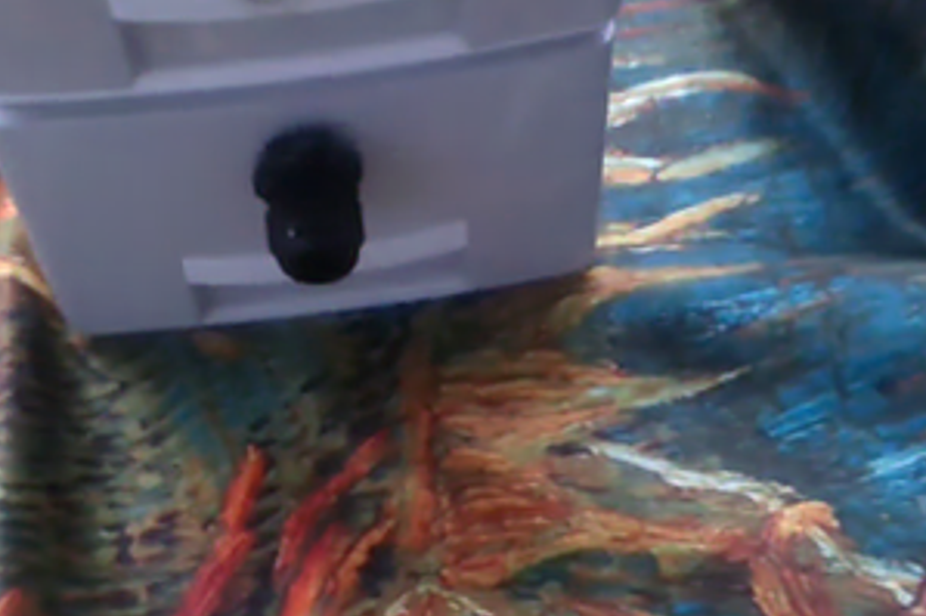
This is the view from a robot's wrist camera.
The breadth of the knob located at <301, 174> is about 0.023 m.
The estimated length of the knob located at <301, 174> is 0.041 m.
Lengthwise, the drawer located at <475, 128> comes in at around 0.161 m.
